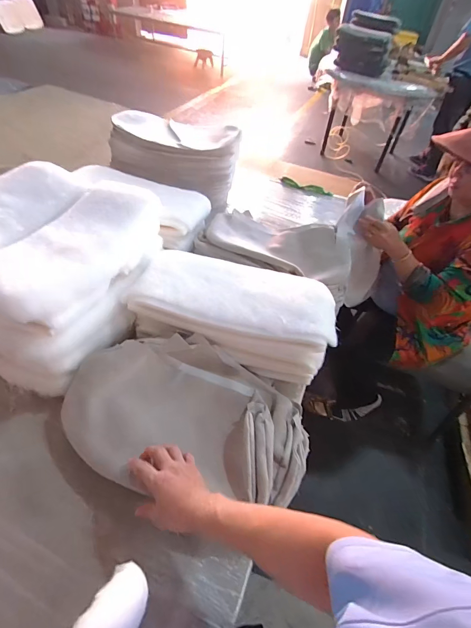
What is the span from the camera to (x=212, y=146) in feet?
3.89

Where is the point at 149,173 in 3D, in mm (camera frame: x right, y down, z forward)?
(-327, -533, 1265)

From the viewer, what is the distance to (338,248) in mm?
1009

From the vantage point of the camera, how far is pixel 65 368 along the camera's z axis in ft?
2.35

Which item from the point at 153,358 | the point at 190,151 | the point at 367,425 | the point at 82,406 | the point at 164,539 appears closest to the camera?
the point at 164,539

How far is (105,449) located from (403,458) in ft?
4.31

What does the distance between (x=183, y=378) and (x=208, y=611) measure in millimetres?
401

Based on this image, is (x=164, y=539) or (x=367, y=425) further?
(x=367, y=425)

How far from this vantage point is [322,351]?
74.0 centimetres

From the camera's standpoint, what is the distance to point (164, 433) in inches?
26.47

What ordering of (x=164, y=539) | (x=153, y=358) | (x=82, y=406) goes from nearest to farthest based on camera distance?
(x=164, y=539), (x=82, y=406), (x=153, y=358)

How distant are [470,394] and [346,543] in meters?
1.25

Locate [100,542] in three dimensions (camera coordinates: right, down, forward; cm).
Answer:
(-23.9, 40.5, 59.2)

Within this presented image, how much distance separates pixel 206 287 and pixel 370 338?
37.91 inches

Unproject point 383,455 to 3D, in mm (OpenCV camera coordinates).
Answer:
(645, 615, 1453)

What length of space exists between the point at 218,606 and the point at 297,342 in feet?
1.60

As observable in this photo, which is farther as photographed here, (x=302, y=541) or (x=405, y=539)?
(x=405, y=539)

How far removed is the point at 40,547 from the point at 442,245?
128.0cm

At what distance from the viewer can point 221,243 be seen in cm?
95.0

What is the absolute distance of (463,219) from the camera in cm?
102.5

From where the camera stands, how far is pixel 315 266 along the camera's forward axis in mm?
1014

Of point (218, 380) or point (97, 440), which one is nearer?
point (97, 440)

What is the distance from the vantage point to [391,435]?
4.848ft
